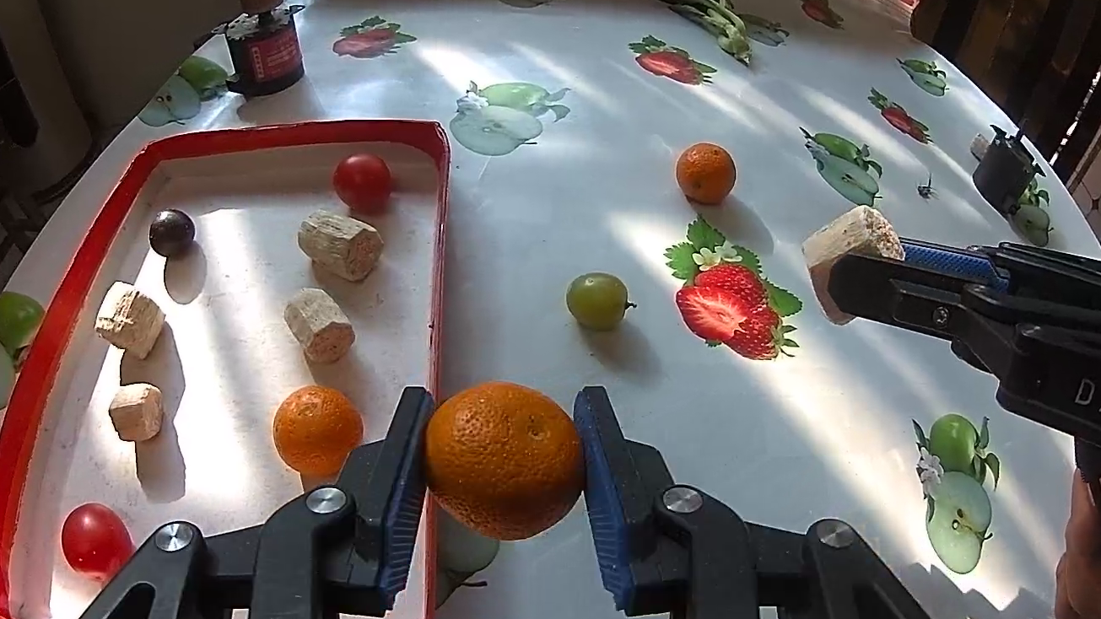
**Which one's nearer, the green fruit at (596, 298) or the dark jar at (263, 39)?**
the green fruit

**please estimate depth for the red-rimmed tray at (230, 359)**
21.6 cm

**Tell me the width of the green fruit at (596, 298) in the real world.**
2.8 cm

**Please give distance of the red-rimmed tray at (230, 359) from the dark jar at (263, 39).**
25.3 cm

